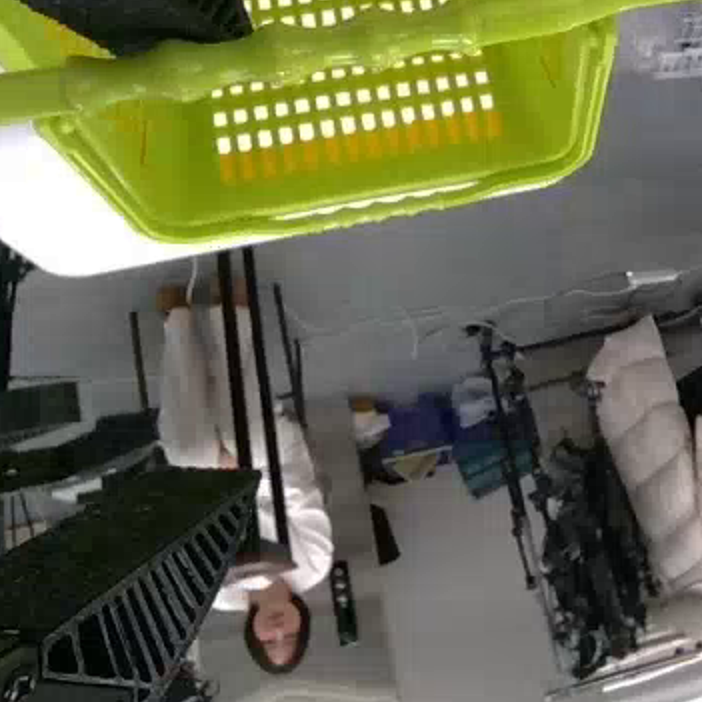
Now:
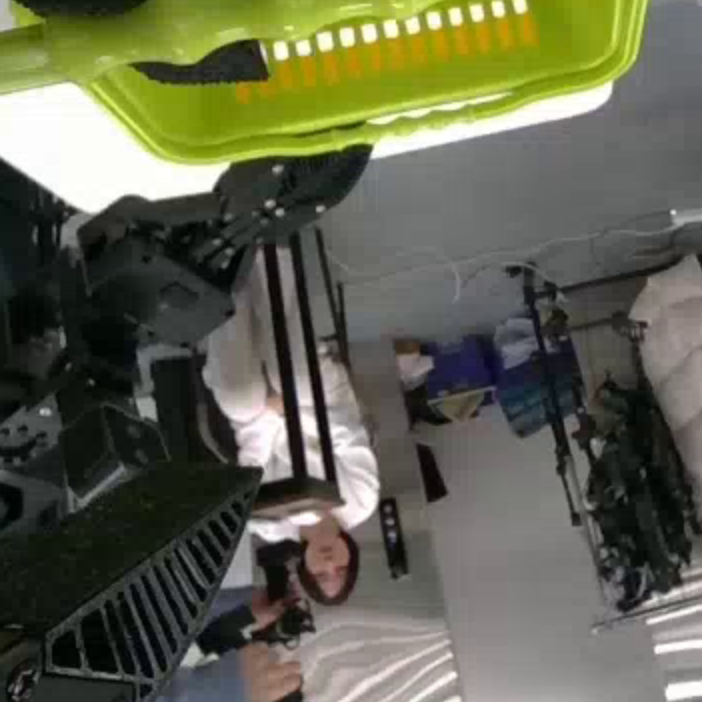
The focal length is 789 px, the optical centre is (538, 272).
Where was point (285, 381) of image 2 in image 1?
[239, 438]
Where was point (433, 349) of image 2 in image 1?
[389, 407]
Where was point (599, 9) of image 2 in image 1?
[558, 103]
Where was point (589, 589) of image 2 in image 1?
[543, 654]
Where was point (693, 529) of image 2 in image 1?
[648, 591]
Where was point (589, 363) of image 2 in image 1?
[546, 422]
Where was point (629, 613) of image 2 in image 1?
[584, 679]
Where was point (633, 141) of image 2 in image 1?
[591, 204]
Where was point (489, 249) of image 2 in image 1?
[447, 306]
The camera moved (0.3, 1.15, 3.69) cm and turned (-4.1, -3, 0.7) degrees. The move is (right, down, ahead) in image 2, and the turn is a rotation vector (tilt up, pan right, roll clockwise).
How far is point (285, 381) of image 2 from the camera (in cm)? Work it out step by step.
In image 1: (239, 438)
Lens distortion: small
Without the rotation = (239, 438) rotated by (4.1, 3, -0.7) degrees = (290, 381)
Parallax in x = 290 - 285 = 5 px, too small to triangulate
Estimated depth ~ 183.6 cm
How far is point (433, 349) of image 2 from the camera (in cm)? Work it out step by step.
In image 1: (389, 407)
Lens distortion: small
Without the rotation = (389, 407) rotated by (4.1, 3, -0.7) degrees = (434, 350)
Parallax in x = 434 - 433 = 1 px, too small to triangulate
Estimated depth ~ 429.4 cm
